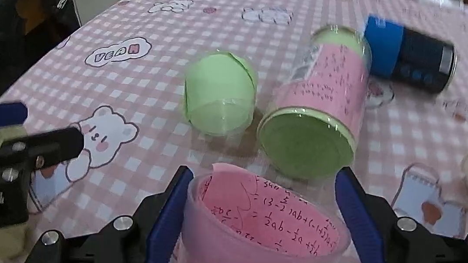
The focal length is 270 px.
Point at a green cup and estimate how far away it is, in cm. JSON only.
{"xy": [221, 94], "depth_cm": 19.2}
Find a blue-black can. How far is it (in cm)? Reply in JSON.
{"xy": [409, 54], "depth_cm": 25.1}
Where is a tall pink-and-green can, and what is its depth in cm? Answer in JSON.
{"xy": [317, 107], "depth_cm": 15.9}
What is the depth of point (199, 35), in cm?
35.7
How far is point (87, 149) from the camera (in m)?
0.205
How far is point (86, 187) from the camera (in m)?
0.176
